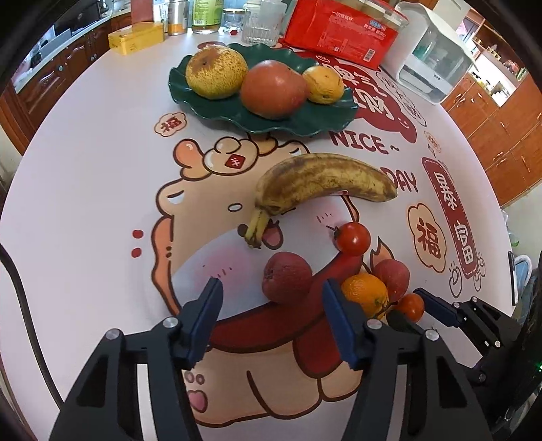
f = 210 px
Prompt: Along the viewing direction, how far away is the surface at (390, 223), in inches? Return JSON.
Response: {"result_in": 7.5}

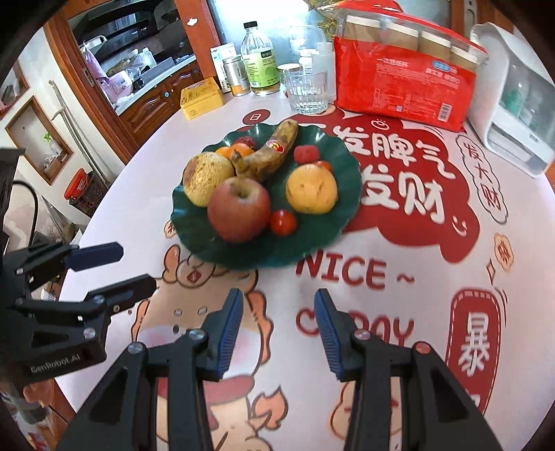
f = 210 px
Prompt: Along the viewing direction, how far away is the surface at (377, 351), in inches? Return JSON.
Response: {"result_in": 2.6}

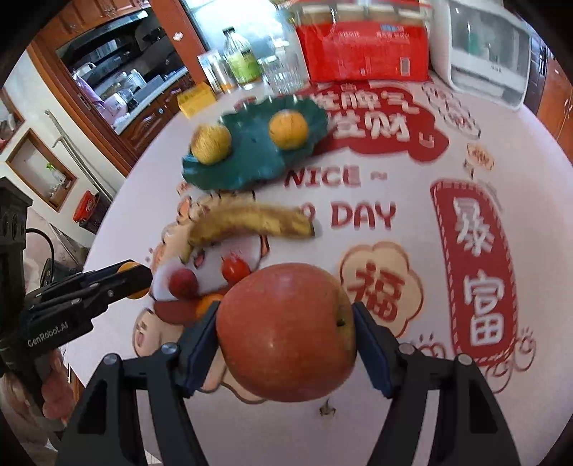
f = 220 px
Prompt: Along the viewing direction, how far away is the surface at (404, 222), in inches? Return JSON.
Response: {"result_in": 7.9}

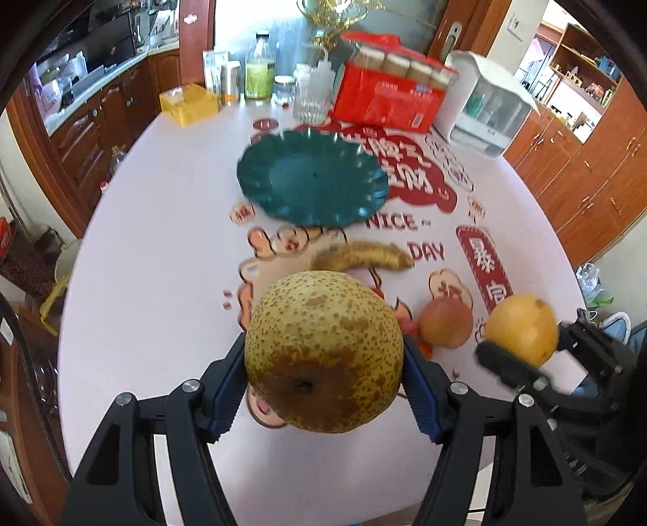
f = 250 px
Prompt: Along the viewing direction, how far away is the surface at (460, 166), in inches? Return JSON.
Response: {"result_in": 20.8}

